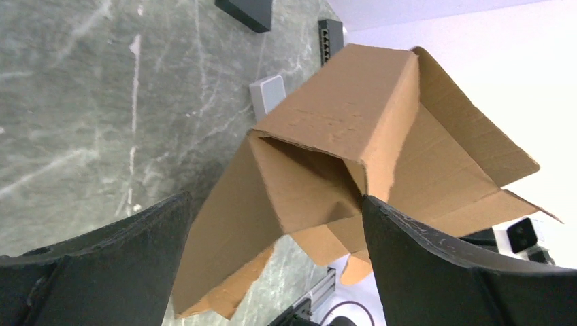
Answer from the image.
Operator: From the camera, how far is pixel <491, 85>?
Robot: 0.699 metres
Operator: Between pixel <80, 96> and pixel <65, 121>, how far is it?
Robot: 0.026 metres
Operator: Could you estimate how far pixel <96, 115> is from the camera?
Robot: 0.264 metres
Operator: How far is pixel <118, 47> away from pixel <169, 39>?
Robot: 0.063 metres
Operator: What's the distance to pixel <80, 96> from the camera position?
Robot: 0.251 metres
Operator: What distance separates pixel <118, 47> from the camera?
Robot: 0.277 metres
